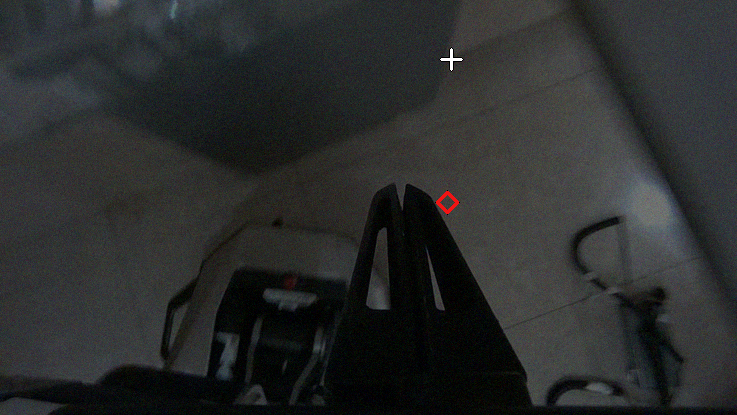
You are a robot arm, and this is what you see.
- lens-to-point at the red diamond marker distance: 105.8 centimetres
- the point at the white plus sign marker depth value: 105.6 centimetres
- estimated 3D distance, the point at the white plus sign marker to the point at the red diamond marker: 40.9 centimetres
